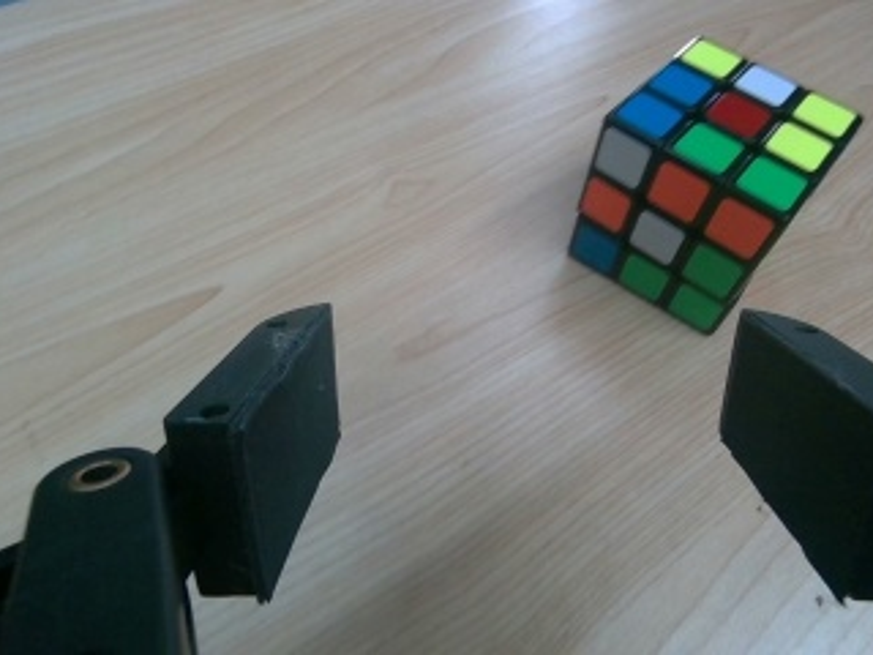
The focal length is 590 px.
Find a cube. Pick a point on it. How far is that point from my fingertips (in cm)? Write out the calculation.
Where the fingertips would meet: pixel (527, 367), depth: about 11.4 cm
Cube: pixel (724, 140), depth: about 16.0 cm
Ahead = object depth - fingertip depth = 16.0 - 11.4 = 4.6 cm
Right of the fingertips: about 5.7 cm
Down from the fingertips: about -5.8 cm
Total distance = sqrt(ahead^2 + right^2 + down^2) = sqrt(4.6^2 + 5.7^2 + (-5.8)^2) = 9.3 cm
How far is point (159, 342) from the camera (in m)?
0.18
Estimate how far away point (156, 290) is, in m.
0.19
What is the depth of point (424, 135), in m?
0.24
